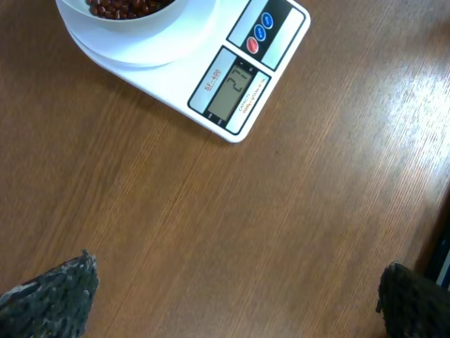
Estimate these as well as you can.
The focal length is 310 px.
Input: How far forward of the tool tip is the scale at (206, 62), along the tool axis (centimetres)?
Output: 22.7 centimetres or so.
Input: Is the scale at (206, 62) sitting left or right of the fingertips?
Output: Hmm, left.
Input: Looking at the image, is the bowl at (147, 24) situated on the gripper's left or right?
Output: My answer: left.
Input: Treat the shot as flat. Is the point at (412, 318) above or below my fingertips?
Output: In the shot, the point at (412, 318) is below the fingertips.
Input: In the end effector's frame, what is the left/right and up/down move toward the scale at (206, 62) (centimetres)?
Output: You'd move 3.4 centimetres to the left and 3.7 centimetres up.
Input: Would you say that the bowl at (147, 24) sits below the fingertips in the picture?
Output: No.
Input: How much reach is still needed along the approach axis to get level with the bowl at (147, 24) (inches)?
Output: Something like 7.4 inches.
